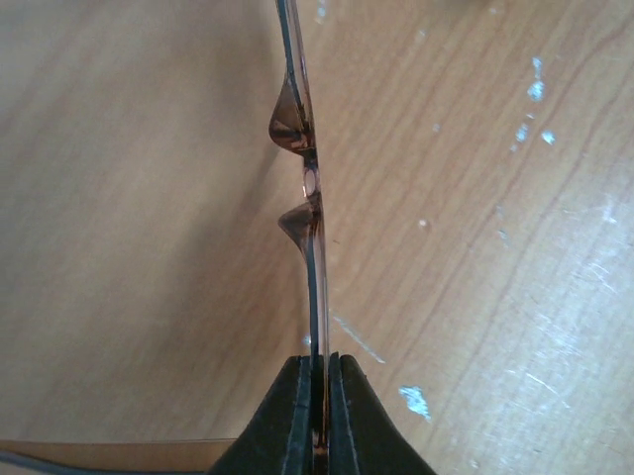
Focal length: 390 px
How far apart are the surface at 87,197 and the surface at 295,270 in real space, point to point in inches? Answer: 3.0
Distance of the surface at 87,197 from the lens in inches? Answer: 5.2
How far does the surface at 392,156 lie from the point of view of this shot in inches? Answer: 5.2
